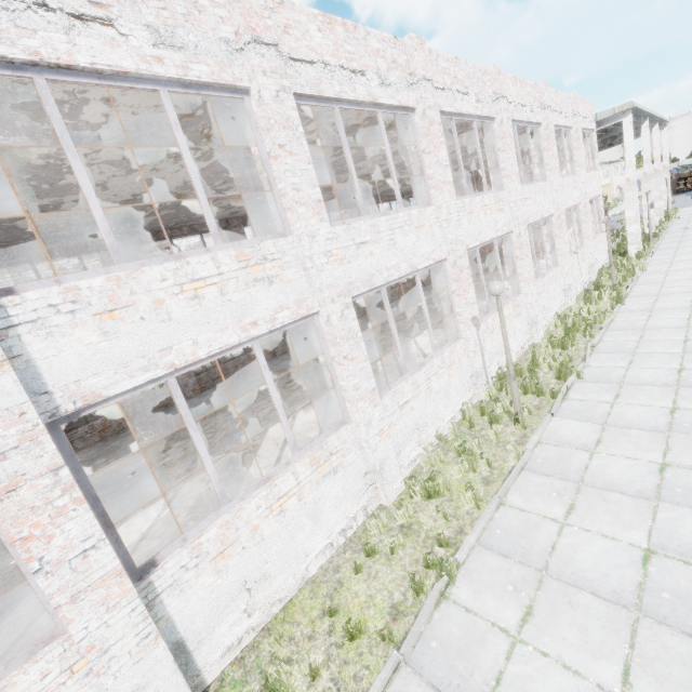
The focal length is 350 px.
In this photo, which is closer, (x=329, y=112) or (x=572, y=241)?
(x=329, y=112)

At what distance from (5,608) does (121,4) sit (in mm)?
8671

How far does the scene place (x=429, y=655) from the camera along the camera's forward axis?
4242mm

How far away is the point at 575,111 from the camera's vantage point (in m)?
16.3

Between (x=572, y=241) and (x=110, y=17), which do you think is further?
(x=572, y=241)

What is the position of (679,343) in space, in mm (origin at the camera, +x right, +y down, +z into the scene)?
(9294, -75, 9641)

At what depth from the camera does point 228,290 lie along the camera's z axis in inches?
193

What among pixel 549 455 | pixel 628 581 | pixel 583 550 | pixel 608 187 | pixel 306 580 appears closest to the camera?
pixel 628 581

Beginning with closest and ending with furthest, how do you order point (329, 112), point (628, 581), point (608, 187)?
point (628, 581) → point (329, 112) → point (608, 187)

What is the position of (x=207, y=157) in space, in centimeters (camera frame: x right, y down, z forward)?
(-325, -441, 809)

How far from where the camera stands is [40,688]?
3.52 meters

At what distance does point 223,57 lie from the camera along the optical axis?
491 cm

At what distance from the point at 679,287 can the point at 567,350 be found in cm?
713

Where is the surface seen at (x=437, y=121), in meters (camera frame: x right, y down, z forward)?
(2.18, -5.34, 8.24)

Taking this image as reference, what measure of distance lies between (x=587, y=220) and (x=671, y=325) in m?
9.07

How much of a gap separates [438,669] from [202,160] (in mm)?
10221

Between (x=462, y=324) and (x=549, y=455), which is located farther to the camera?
(x=462, y=324)

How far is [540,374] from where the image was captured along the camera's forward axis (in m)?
10.2

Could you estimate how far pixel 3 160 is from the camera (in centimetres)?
574

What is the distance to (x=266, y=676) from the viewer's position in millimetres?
4281

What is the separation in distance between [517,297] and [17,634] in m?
13.8

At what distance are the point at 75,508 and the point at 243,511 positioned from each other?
209 centimetres

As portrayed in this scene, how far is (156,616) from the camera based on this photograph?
4.23 metres
